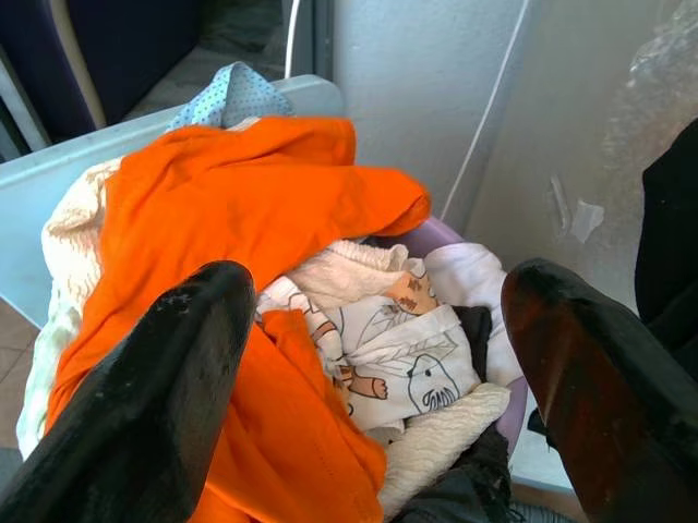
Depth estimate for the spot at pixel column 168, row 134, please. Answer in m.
It's about 0.333 meters away.
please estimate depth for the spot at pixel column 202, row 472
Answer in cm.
Estimated at 7.5 centimeters.
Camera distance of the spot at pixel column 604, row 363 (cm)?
Looks like 6.6 centimeters.
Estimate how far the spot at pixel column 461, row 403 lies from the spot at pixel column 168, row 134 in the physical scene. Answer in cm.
Roughly 28.3 centimeters.
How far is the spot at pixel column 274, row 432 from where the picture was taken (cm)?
Roughly 23.0 centimeters from the viewpoint.
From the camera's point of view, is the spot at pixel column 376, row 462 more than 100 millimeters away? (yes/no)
Yes.
